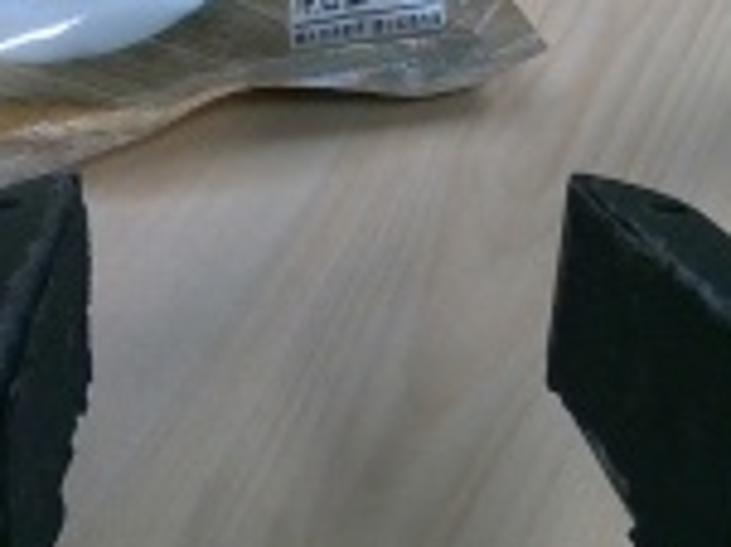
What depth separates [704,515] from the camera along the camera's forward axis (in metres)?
0.083

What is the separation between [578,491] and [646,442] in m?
0.089

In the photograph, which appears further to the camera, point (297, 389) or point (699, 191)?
point (699, 191)

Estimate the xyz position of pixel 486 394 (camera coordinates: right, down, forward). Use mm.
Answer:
(20, 20, 184)

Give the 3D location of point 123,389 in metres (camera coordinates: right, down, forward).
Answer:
(-0.041, 0.019, 0.174)

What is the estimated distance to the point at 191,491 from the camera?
0.547 ft

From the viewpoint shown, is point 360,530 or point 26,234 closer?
point 26,234

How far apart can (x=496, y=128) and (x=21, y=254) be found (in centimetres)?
14.7

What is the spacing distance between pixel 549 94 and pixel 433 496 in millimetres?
93

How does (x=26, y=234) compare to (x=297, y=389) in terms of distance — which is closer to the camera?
(x=26, y=234)

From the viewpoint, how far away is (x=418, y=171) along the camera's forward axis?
208mm

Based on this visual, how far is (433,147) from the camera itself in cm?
21.2

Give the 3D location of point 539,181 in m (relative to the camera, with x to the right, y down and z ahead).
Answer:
(0.033, -0.018, 0.211)

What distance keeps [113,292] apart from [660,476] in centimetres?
11.7

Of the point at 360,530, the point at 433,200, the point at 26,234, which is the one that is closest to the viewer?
the point at 26,234

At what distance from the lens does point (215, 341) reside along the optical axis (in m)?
0.181

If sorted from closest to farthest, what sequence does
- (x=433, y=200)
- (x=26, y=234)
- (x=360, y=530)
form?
1. (x=26, y=234)
2. (x=360, y=530)
3. (x=433, y=200)

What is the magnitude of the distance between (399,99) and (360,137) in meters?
0.014

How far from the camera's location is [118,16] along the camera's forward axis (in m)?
0.190

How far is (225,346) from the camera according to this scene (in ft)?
0.594

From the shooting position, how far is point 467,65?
0.212 m

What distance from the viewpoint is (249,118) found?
20.9 cm

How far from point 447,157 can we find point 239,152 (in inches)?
1.62
